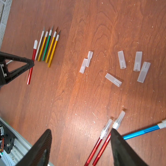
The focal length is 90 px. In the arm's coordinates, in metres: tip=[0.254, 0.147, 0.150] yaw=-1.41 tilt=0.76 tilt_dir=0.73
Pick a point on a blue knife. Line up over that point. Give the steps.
Blue knife: at (142, 132)
Going straight down, the gripper lands at: (109, 113)
Error right in the image: about 0.064 m
Error up in the image: about -0.029 m
Image right, in the arm's axes = (cos(yaw), sin(yaw)) = (cos(-1.41), sin(-1.41)) = (0.160, -0.987)
Image up, in the arm's axes = (-sin(yaw), cos(yaw)) = (0.987, 0.160)
Move = error right * image right + error up * image up = 0.064 * (0.160, -0.987) + (-0.029) * (0.987, 0.160) = (-0.018, -0.068) m
Target = tip + move = (0.254, 0.147) + (-0.018, -0.068) = (0.236, 0.079) m
Length of the move = sqrt((-0.018)^2 + (-0.068)^2) = 0.070 m
Lined up to begin with (within 0.02 m)? 0.070 >= 0.02, so no
